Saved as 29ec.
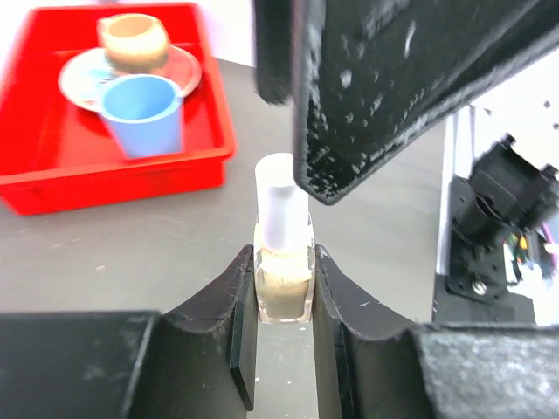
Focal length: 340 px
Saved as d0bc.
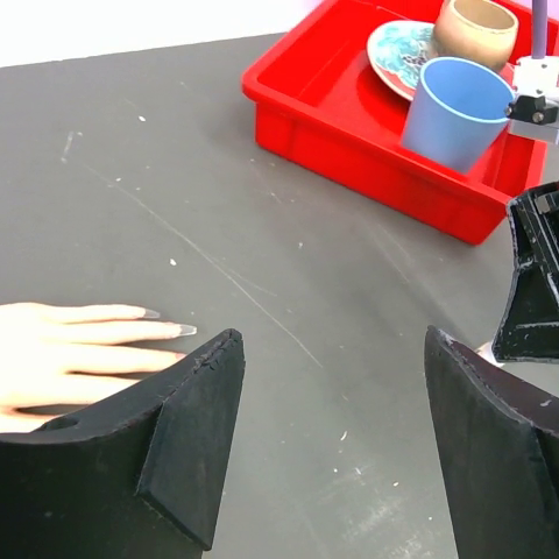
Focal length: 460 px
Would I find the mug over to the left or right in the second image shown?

Right.

